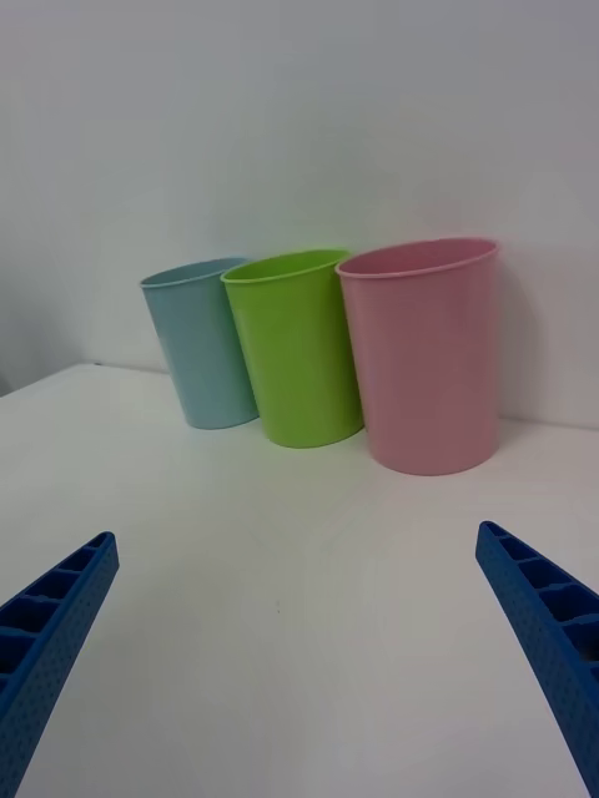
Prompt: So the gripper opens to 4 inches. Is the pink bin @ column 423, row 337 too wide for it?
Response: yes

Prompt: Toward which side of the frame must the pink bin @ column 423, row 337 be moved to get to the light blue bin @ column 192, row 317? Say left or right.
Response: left

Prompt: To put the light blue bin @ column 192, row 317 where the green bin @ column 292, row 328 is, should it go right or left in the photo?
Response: right

